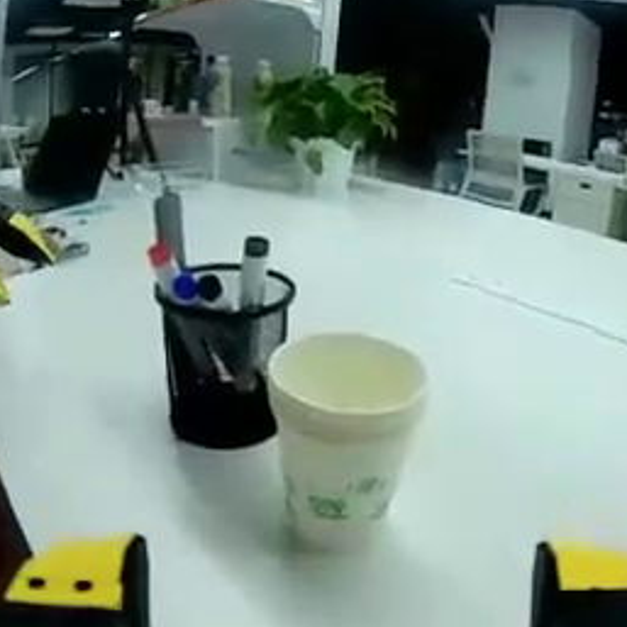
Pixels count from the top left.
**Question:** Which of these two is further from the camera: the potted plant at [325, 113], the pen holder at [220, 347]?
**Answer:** The potted plant.

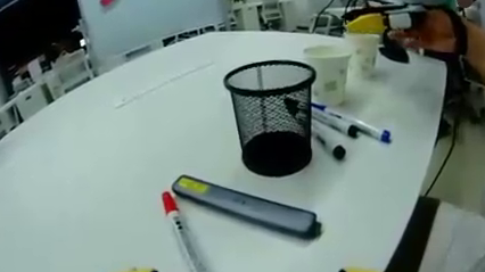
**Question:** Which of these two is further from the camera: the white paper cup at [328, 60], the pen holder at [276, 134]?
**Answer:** The white paper cup.

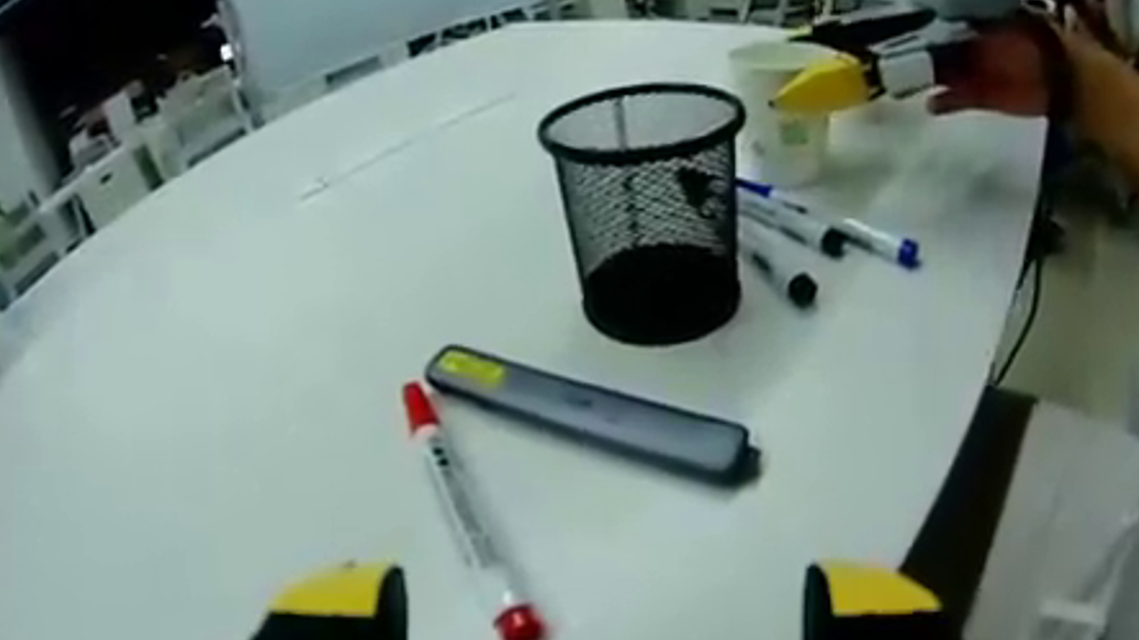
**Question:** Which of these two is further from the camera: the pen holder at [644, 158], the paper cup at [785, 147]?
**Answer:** The paper cup.

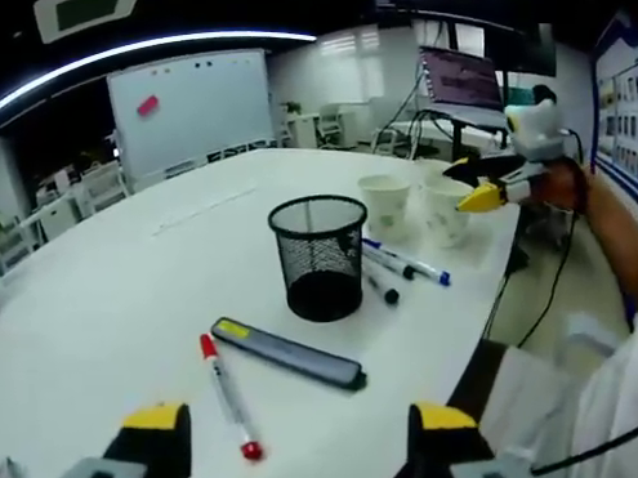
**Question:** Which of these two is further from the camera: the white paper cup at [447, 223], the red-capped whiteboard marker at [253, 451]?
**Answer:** The white paper cup.

